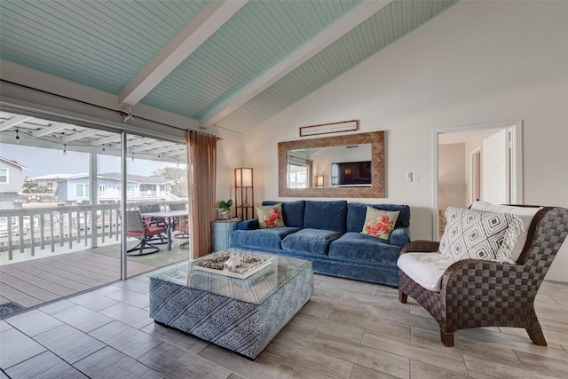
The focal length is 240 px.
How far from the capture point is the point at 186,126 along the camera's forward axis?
3748 millimetres

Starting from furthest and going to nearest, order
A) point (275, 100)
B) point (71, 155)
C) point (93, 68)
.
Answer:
1. point (275, 100)
2. point (71, 155)
3. point (93, 68)

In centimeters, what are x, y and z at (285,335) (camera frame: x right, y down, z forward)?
(1, 110, 183)

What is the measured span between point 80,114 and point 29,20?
825 mm

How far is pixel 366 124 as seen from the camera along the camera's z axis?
3748 millimetres

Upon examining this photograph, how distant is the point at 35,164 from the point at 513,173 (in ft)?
18.1

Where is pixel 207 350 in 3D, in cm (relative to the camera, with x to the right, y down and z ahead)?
(-53, 111, 168)

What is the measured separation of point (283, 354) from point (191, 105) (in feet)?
10.9

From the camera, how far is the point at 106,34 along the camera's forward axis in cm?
216

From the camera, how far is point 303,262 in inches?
94.4

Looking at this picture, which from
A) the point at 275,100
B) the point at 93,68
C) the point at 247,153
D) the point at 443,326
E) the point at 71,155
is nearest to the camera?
the point at 443,326

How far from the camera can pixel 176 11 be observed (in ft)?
7.07

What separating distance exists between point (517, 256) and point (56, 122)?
4.20 meters

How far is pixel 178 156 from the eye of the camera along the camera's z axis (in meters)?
3.98

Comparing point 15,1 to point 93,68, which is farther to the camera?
point 93,68

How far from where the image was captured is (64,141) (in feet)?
9.35

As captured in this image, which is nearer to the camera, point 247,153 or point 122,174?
point 122,174

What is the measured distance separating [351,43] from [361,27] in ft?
0.79

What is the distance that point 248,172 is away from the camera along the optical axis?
462 cm

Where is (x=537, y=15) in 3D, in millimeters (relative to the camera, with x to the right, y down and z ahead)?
(2986, -2050, 2852)

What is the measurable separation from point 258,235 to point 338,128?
2.13 m

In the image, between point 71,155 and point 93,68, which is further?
point 71,155

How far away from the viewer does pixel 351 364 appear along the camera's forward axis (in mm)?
1520
